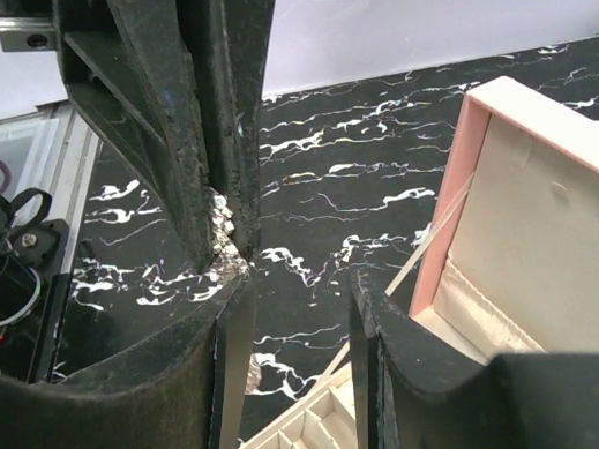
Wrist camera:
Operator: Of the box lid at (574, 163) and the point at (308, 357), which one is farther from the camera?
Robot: the point at (308, 357)
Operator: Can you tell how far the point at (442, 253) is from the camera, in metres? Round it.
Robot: 0.29 metres
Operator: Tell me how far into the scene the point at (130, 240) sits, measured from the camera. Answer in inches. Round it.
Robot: 21 inches
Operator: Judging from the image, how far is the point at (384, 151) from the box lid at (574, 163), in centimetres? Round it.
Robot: 35 centimetres
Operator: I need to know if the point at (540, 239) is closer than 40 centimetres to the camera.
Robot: yes
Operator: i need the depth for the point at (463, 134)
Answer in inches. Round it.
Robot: 9 inches
